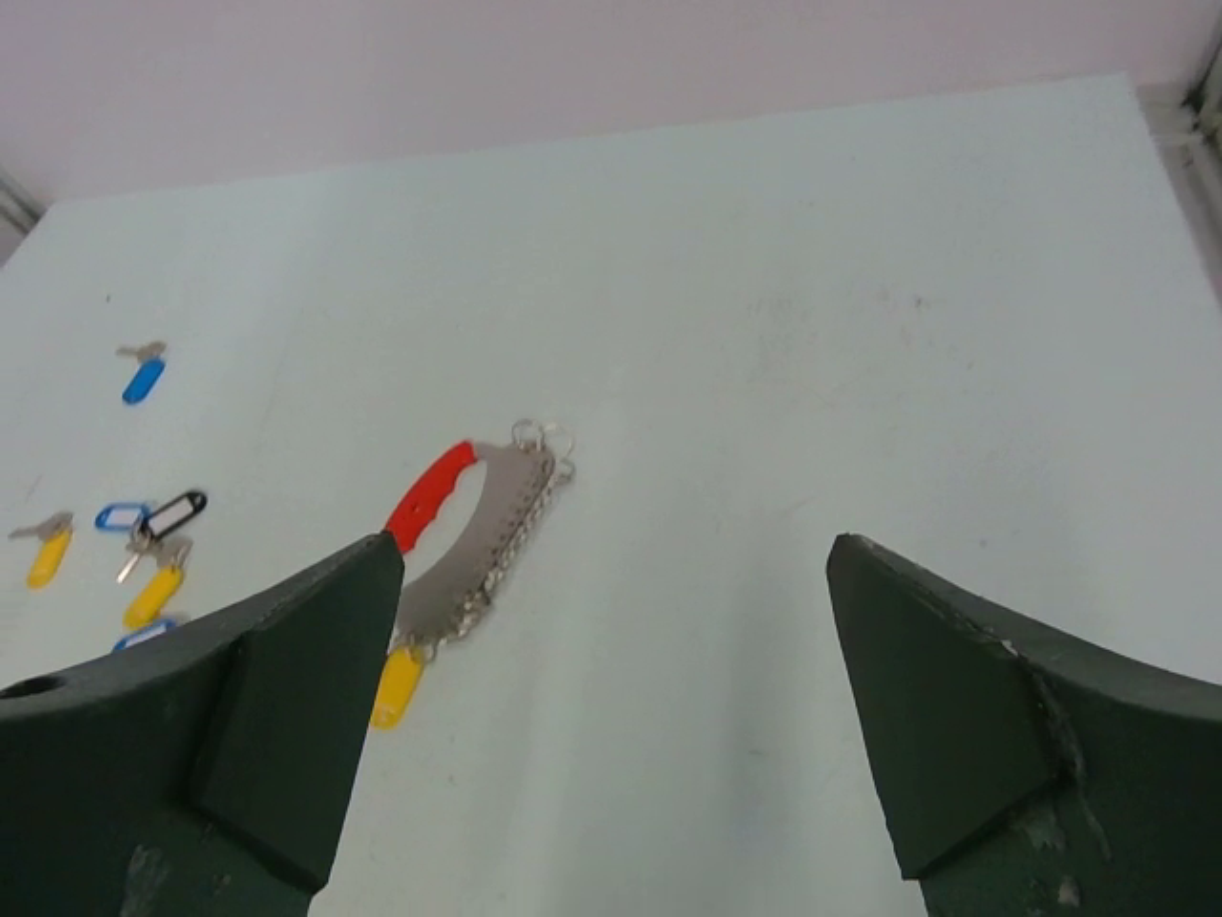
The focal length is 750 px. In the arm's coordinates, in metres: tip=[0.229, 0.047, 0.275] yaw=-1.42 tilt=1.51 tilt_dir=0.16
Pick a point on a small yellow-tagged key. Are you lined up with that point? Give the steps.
Small yellow-tagged key: at (401, 673)
Where the gripper would land if it went straight down: (742, 809)
Offset right in the picture ≈ -0.189 m
Offset up in the picture ≈ 0.080 m
Picture right, in the arm's axes = (cos(yaw), sin(yaw)) = (cos(-1.42), sin(-1.42)) = (0.150, -0.989)
Picture up, in the arm's axes = (-sin(yaw), cos(yaw)) = (0.989, 0.150)
Move = offset right × picture right + offset up × picture up = -0.189 × (0.150, -0.989) + 0.080 × (0.989, 0.150) = (0.051, 0.199) m
Goal = tip + move = (0.229, 0.047) + (0.051, 0.199) = (0.280, 0.246) m
Length of the move = √(0.051² + 0.199²) = 0.205 m
Lined up (within 0.02 m)? 0.205 ≥ 0.02, so no
